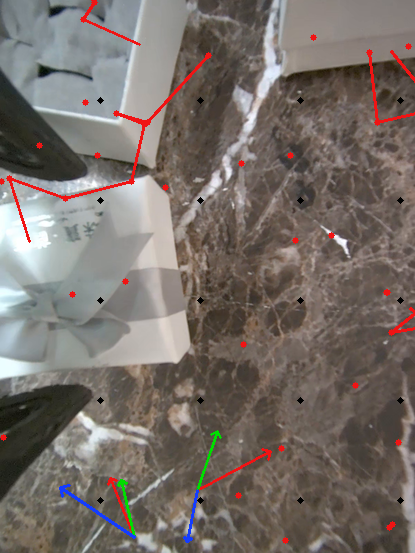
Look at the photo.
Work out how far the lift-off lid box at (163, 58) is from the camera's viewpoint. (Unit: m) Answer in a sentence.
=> The depth is 0.100 meters.
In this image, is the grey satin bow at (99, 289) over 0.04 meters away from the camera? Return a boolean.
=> True
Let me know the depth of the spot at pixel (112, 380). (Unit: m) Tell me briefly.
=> About 0.118 meters.
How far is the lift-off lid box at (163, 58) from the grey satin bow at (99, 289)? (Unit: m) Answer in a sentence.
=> I'd say 0.100 meters.
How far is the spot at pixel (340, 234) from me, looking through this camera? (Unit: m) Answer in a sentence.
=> That's 0.106 meters.
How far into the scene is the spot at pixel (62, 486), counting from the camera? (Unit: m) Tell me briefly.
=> 0.121 meters.
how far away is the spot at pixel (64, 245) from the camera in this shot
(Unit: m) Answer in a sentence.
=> The camera is 0.092 meters from the spot at pixel (64, 245).
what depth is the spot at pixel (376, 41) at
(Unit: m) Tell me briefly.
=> 0.091 meters or so.
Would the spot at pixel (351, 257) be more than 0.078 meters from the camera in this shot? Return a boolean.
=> True
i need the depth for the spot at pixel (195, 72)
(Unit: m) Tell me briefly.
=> About 0.114 meters from the camera.
